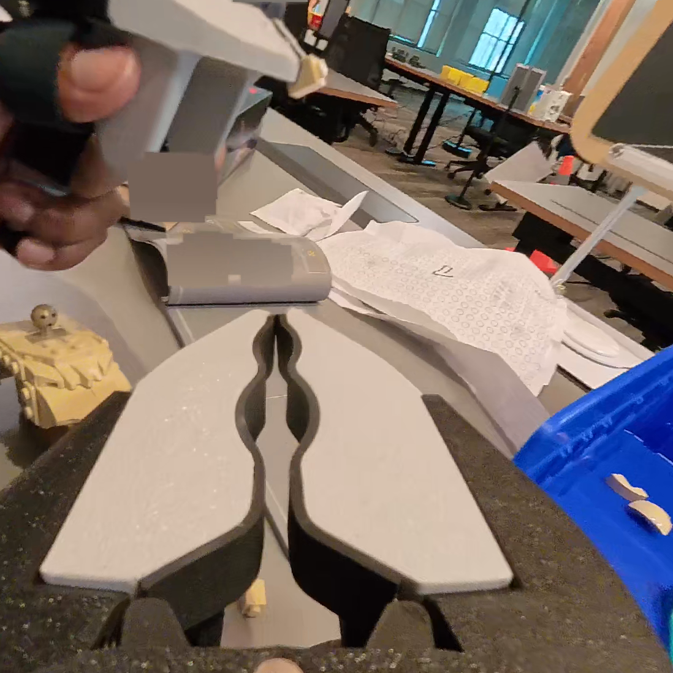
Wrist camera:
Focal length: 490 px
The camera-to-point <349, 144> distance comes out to 490.9 centimeters.
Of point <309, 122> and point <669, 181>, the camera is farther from point <309, 122>.
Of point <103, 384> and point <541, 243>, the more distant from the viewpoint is point <541, 243>.
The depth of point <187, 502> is 7.1 centimeters.
